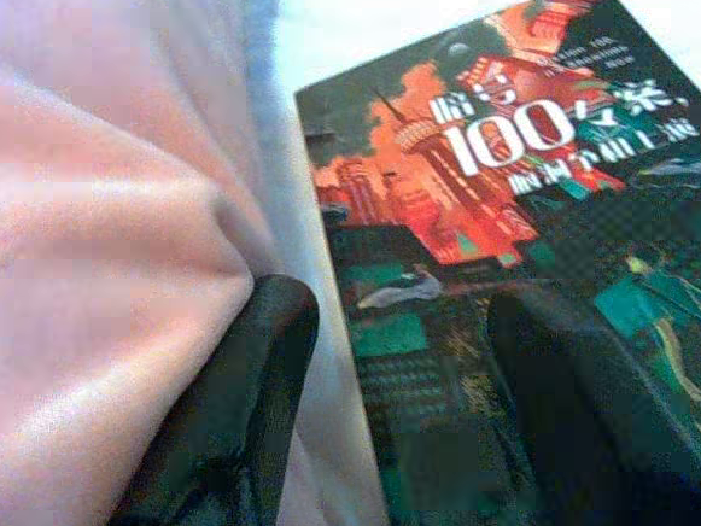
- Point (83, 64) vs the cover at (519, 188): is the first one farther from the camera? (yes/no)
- no
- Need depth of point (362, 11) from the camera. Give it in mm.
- 219 mm
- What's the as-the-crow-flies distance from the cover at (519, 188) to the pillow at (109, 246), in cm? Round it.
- 12 cm
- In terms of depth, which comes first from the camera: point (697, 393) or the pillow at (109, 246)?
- the pillow at (109, 246)
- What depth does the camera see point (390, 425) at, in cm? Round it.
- 12 cm
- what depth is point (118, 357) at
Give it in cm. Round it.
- 6 cm
